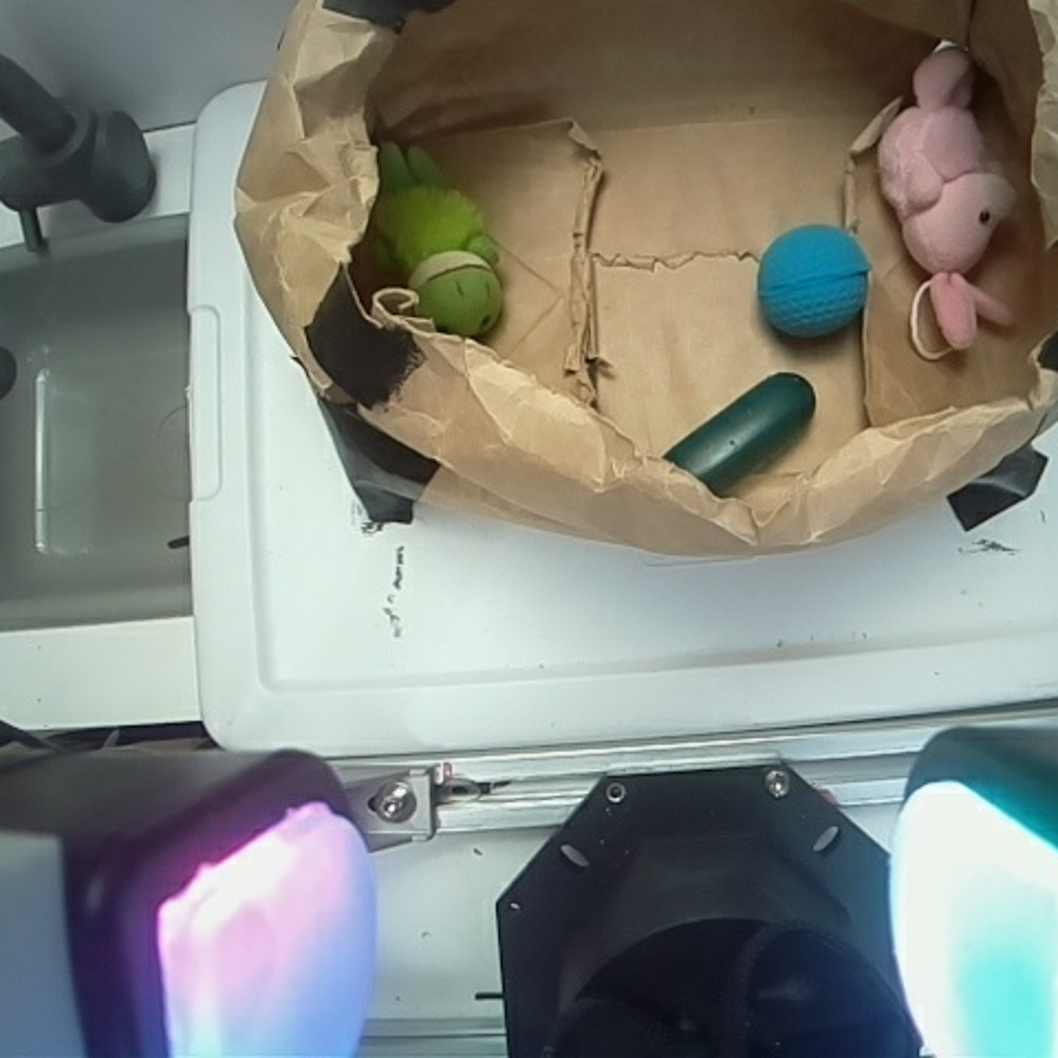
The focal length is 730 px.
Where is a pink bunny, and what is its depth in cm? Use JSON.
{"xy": [942, 186], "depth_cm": 26.1}
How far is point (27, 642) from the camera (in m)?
0.307
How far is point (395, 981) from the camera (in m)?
0.278
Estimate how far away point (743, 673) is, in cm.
28.1
